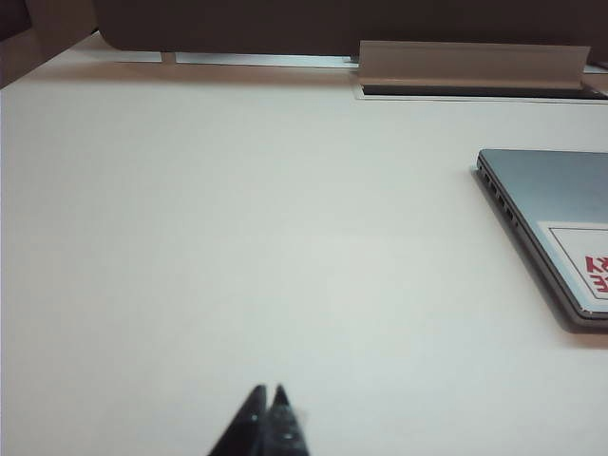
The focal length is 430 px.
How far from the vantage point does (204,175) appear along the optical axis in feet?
1.423

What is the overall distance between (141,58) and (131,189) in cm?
46.1

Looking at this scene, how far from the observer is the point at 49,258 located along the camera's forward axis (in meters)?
0.326

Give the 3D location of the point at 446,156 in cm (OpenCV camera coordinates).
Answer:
(14.9, -8.1, 48.1)

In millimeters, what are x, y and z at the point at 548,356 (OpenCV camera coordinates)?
(143, 77, 263)

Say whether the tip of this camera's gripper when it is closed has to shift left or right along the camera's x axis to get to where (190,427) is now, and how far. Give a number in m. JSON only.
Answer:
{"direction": "left", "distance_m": 0.053}

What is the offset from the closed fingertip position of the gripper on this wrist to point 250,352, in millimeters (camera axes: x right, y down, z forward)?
(-28, 37, 165)

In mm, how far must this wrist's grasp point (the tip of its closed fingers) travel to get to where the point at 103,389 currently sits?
185

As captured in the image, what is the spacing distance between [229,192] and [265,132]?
0.142 metres

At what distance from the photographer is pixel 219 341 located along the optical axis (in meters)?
0.266

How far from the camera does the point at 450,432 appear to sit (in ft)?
0.731

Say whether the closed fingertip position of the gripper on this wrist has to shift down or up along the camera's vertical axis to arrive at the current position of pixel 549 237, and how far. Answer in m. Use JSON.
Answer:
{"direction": "up", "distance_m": 0.032}

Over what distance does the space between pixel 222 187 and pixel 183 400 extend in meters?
0.225

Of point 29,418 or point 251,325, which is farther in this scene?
point 251,325

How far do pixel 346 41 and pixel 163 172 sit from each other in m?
0.420

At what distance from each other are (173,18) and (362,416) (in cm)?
67.2

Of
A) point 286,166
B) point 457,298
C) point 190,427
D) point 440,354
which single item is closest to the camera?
point 190,427

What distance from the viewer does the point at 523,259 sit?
1.106ft

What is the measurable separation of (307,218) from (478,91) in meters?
0.437

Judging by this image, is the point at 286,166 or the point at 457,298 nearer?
the point at 457,298

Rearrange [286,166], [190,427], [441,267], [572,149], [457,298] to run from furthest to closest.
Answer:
[572,149]
[286,166]
[441,267]
[457,298]
[190,427]

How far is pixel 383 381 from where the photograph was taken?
0.246m

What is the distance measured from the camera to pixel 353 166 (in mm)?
456

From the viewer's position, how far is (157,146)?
0.484 metres

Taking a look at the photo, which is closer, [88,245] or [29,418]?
[29,418]

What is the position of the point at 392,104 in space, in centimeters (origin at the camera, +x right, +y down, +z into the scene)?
(11.4, -17.7, 61.0)

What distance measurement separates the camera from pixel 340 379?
0.808 ft
